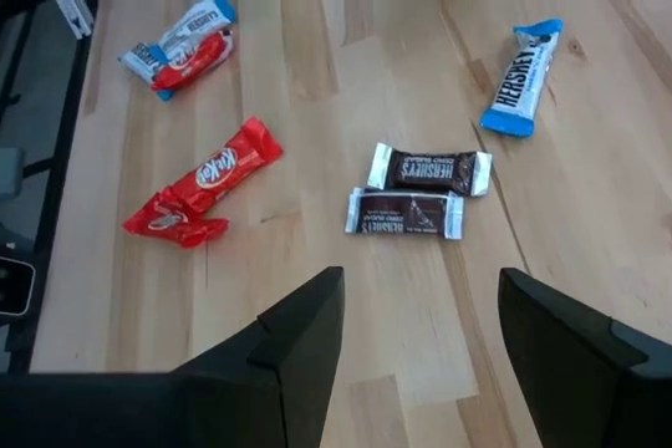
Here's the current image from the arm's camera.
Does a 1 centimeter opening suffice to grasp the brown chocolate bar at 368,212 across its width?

No.

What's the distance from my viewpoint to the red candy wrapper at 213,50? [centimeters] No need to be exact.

37

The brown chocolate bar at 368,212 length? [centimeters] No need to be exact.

7

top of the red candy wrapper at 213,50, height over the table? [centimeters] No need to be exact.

2

